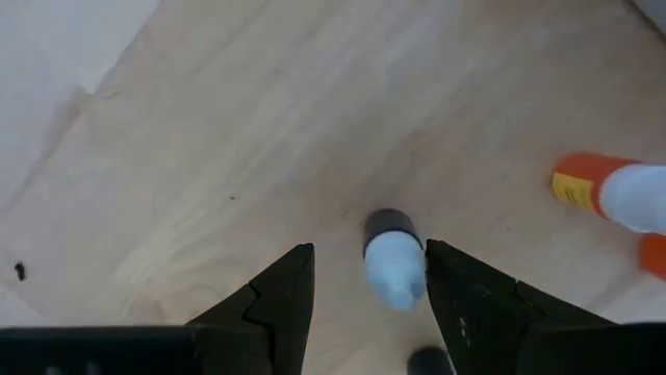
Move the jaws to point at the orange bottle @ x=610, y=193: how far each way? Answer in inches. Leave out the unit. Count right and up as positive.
+2.5, +1.0

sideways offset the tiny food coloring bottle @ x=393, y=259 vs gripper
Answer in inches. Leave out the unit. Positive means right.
+0.2

